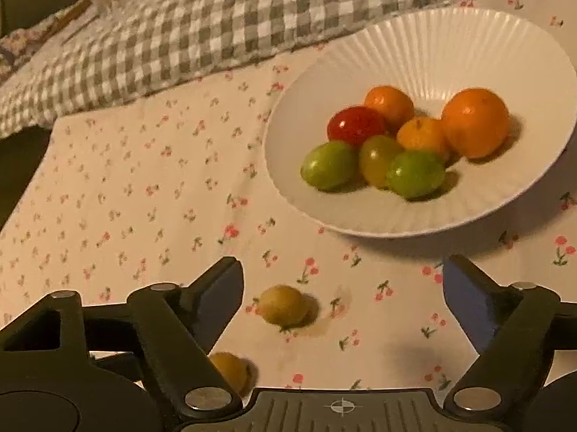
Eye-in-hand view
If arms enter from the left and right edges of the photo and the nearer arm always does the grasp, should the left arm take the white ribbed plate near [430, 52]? no
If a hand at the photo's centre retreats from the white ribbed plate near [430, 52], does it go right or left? left
